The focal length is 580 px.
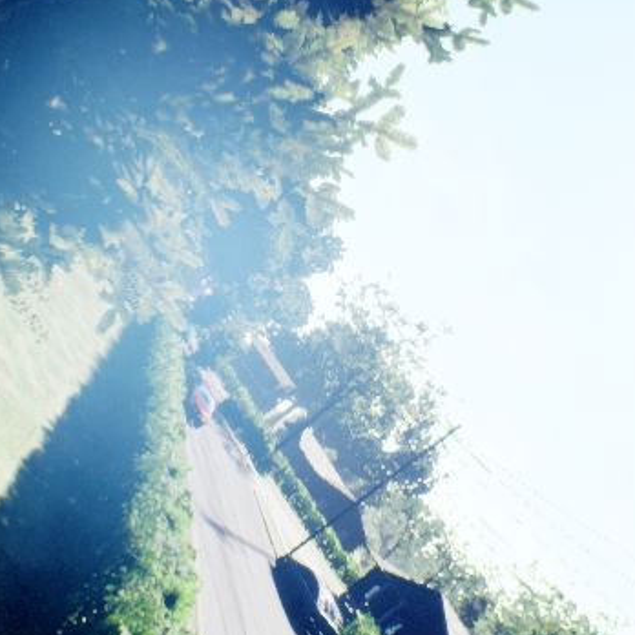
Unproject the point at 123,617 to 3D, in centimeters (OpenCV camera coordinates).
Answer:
(-189, 288, 594)

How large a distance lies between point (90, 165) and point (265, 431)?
56.0 metres

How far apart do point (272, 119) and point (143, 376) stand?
11.8 metres

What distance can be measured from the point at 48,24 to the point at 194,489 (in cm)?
1645

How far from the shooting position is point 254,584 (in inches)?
857

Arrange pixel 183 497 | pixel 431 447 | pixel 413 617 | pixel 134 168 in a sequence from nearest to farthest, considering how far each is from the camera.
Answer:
pixel 134 168 → pixel 183 497 → pixel 431 447 → pixel 413 617

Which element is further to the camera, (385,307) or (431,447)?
(385,307)

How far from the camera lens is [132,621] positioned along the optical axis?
234 inches

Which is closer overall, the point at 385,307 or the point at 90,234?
the point at 90,234

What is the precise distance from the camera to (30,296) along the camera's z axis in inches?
631

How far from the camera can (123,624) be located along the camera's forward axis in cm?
557

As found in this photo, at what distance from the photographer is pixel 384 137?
25.9ft

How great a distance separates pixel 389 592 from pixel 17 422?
4745 centimetres

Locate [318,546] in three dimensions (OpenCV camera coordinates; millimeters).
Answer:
(21, 25516, 68687)

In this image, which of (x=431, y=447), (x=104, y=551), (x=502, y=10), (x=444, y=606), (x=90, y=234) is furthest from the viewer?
(x=444, y=606)

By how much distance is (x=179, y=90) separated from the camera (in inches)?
299

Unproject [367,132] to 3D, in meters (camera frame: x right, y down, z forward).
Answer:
(0.69, -2.61, 7.95)

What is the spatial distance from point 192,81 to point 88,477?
7.35m

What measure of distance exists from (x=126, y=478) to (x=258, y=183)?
17.9 ft

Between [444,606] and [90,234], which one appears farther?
[444,606]

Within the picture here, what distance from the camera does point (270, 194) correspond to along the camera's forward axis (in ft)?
32.3

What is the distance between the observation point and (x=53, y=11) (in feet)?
32.0

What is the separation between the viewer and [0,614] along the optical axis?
23.0ft
